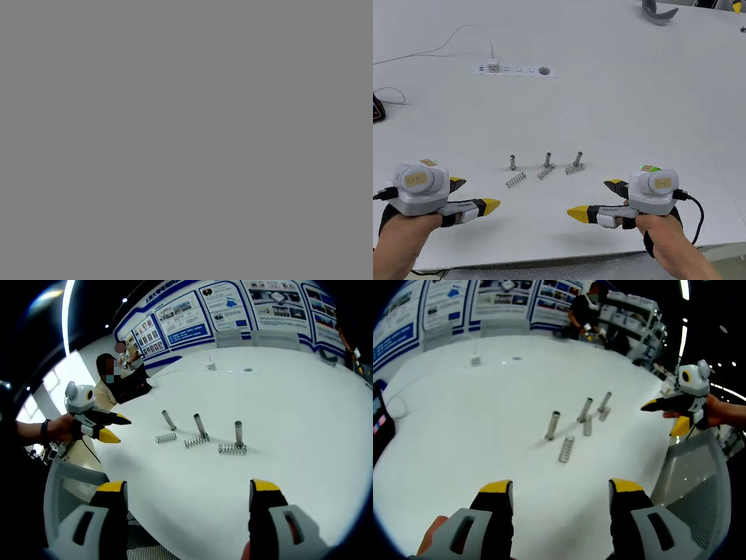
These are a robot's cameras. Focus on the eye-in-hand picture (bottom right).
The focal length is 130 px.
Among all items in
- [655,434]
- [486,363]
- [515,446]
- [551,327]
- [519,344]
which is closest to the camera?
[515,446]

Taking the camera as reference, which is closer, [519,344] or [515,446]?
[515,446]

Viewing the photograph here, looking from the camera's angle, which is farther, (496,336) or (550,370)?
(496,336)

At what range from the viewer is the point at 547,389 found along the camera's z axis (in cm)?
34.4

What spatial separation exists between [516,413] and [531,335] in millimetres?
1023

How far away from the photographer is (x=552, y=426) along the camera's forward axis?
0.665 ft

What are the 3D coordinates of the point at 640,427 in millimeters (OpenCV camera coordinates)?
(234, 21, 328)

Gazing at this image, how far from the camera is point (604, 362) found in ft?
2.491

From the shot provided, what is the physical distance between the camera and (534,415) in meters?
0.264

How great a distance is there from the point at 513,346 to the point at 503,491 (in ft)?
2.331

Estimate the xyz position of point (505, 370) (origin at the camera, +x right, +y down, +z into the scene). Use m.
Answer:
(-0.175, -0.159, 0.376)

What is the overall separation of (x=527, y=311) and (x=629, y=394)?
2.157m

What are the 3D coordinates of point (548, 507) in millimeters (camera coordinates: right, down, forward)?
(-14, 115, 145)

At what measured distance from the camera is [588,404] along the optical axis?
248 millimetres

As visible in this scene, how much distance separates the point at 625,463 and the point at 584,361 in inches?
22.95

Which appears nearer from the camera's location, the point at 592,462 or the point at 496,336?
the point at 592,462

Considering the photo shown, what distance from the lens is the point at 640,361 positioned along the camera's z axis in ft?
4.154

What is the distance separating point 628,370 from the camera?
839 mm

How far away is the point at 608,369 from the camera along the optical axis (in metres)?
0.653

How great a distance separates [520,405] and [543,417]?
0.058 meters

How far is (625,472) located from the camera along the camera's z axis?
0.211m

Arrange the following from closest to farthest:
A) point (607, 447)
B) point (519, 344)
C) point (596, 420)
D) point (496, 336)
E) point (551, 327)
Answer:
point (607, 447) < point (596, 420) < point (519, 344) < point (496, 336) < point (551, 327)

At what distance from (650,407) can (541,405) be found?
0.260 metres
